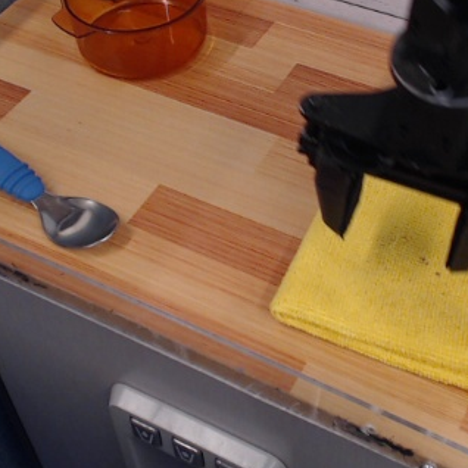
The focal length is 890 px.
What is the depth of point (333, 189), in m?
0.372
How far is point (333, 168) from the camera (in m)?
0.361
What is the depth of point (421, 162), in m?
0.340
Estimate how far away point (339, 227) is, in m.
0.394
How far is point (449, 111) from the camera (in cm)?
31.6
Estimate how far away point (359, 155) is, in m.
0.364
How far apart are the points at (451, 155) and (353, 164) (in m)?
0.045
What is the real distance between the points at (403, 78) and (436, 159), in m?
0.046
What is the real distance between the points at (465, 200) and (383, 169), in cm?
3.5
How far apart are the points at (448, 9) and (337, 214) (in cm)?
12.9
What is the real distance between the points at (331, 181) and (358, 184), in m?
0.036
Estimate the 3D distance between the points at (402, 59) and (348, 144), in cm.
6.1
